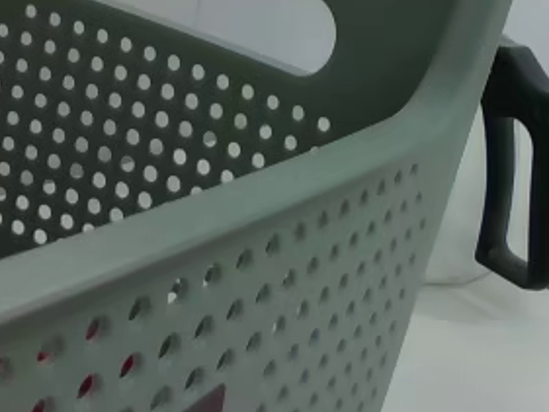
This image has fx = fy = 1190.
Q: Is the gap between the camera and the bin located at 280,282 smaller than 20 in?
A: Yep
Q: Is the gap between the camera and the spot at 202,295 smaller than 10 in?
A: Yep
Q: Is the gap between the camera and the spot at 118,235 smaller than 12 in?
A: Yep
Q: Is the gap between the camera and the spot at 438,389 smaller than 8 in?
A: Nope
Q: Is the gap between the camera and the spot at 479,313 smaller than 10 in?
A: Nope
